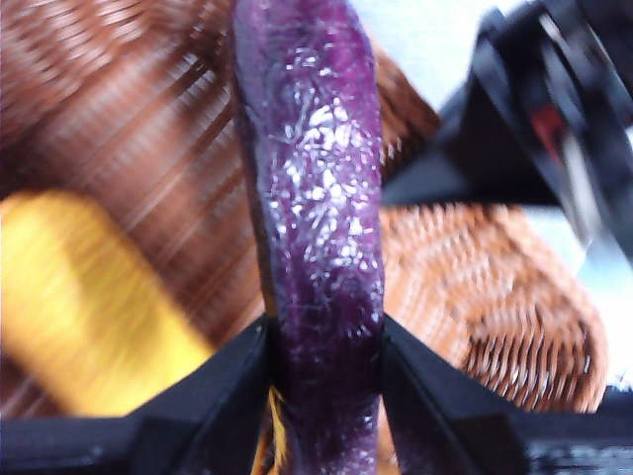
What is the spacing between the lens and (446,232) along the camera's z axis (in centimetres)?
25.2

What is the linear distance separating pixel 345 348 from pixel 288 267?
0.078 ft

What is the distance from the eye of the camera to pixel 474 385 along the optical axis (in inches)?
3.39

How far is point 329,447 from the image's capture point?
0.351 feet

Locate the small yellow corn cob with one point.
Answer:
[89,297]

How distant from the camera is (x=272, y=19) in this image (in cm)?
9.1

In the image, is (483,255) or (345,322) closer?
(345,322)

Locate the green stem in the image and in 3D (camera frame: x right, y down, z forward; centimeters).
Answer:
[316, 198], at (-0.1, -0.8, 9.5)

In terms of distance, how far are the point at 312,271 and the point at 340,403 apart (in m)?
0.028

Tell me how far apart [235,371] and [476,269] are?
0.199 meters

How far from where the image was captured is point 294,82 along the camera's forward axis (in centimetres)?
9.1

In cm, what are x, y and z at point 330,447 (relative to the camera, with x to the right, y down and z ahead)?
(0.2, 5.0, 10.7)

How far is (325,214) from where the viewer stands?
0.096 meters

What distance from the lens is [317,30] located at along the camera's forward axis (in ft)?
0.300

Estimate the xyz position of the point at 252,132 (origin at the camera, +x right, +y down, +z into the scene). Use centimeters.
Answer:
(-1.5, -2.2, 9.3)

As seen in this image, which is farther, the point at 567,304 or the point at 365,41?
the point at 567,304

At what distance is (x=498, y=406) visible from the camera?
78 millimetres
